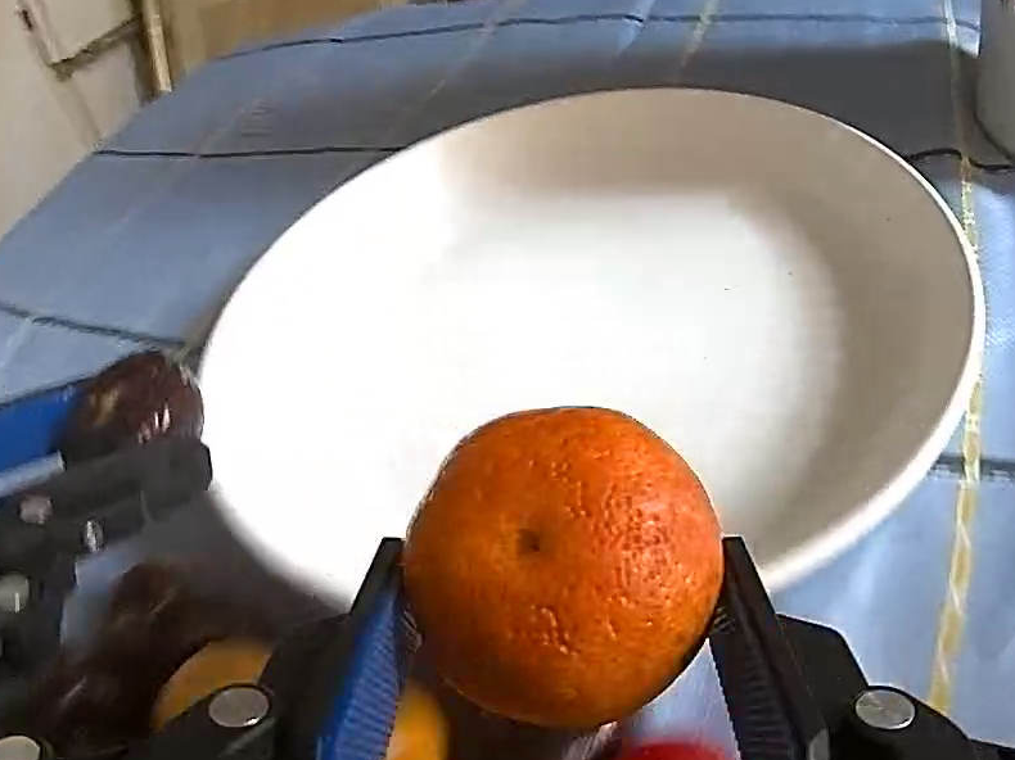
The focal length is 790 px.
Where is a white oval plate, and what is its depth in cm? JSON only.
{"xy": [727, 268], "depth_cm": 28.4}
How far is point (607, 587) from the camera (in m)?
0.093
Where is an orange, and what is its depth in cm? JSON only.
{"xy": [563, 552], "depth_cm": 9.5}
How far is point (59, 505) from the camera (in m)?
0.132
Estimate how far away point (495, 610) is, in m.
0.094
